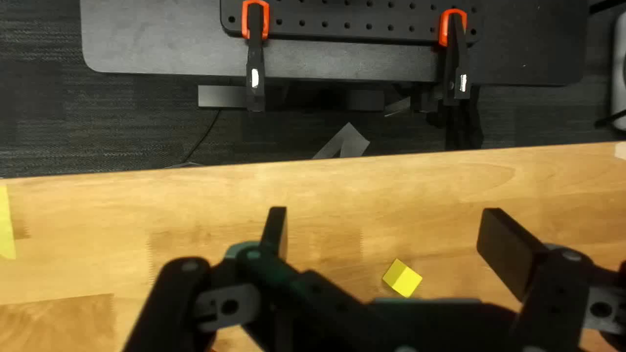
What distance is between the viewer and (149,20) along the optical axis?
0.472 metres

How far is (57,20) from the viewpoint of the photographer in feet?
3.876

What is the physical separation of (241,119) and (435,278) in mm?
956

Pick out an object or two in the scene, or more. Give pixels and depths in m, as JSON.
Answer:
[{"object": "yellow block", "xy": [403, 278], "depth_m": 0.462}]

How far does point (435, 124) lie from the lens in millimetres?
1374

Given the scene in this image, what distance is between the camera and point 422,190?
0.485 meters

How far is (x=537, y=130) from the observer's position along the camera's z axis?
1.474 meters

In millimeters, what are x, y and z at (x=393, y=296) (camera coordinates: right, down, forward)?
(108, 162, 492)

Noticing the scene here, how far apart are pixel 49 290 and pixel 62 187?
4.98 inches

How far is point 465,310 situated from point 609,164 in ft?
1.904

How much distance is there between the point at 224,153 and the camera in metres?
1.276

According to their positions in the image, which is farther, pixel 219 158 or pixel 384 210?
pixel 219 158

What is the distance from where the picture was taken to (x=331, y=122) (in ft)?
4.343

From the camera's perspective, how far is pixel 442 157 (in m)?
0.486

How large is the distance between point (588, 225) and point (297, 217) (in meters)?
0.426

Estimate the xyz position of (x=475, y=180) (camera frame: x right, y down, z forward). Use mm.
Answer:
(222, 3, 495)

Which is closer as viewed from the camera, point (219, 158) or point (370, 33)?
point (370, 33)
